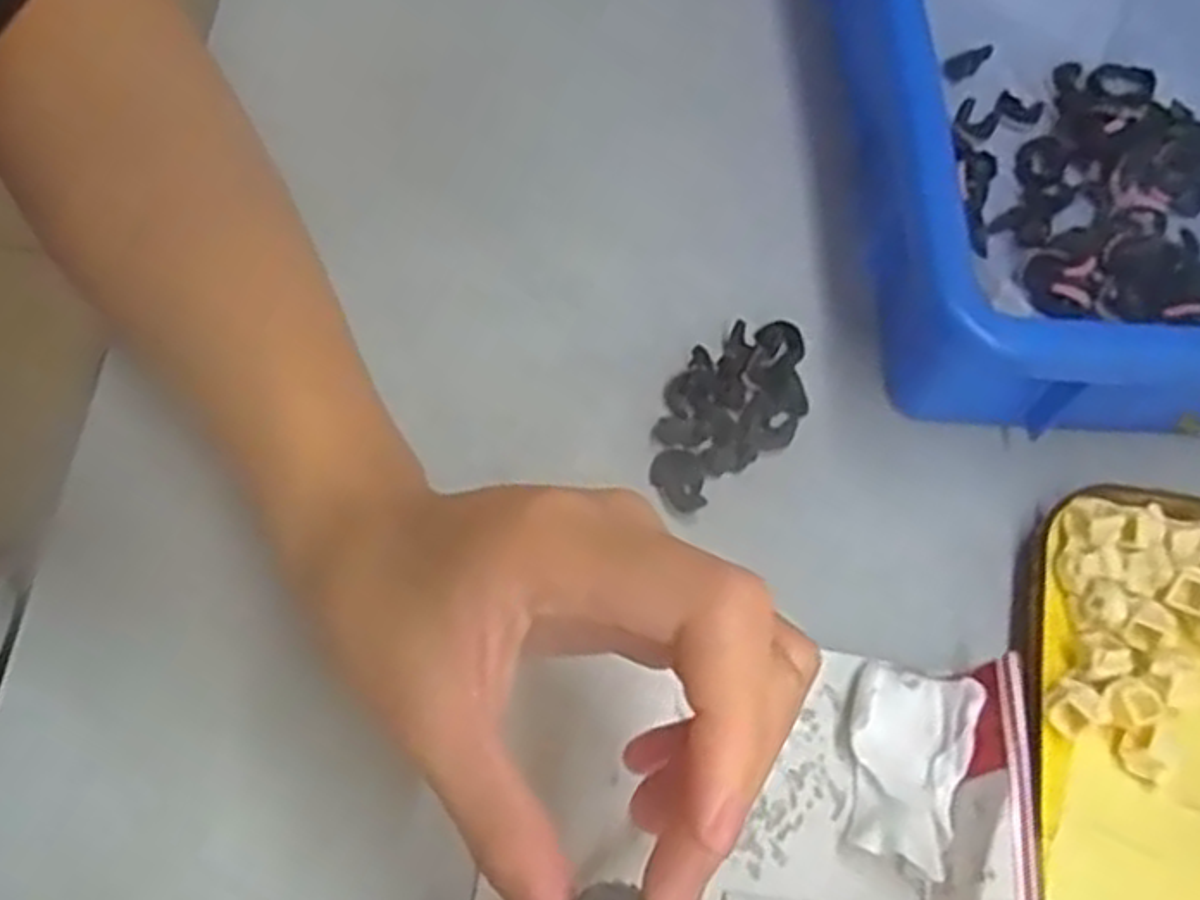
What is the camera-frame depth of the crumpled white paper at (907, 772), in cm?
29.7
